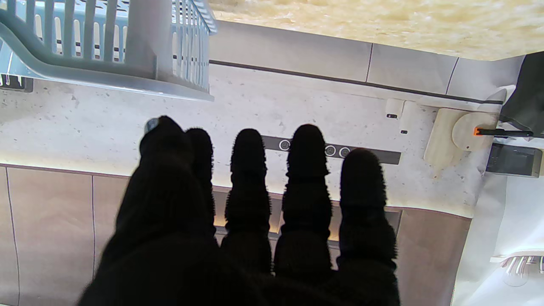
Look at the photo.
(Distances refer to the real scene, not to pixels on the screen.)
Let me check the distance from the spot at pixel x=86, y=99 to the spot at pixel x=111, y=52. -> 508 mm.
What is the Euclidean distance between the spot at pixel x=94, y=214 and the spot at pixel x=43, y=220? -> 160 mm.
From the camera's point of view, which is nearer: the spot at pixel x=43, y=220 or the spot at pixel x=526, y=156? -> The spot at pixel x=43, y=220.
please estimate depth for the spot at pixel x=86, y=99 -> 612 mm.
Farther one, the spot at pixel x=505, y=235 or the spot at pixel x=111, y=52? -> The spot at pixel x=505, y=235.
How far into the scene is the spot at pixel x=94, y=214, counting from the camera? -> 682 mm.
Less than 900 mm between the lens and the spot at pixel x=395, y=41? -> Yes.
